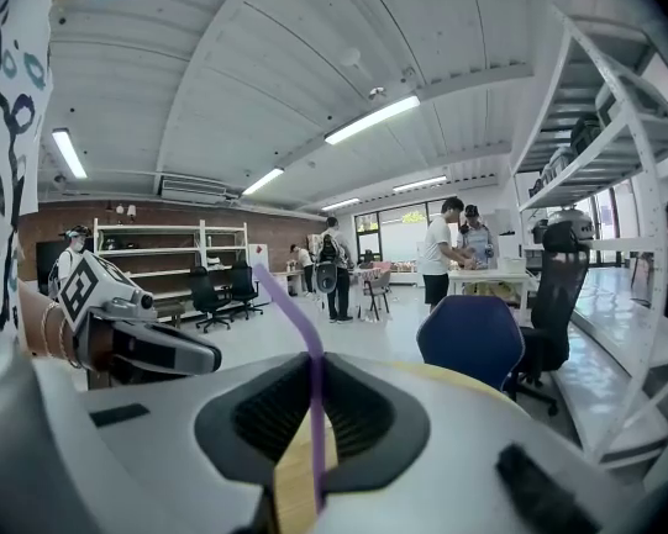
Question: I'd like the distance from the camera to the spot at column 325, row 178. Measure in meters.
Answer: 4.20 m.

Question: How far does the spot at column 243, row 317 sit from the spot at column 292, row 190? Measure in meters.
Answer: 3.42 m.

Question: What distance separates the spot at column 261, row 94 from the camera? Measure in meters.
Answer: 1.56 m.

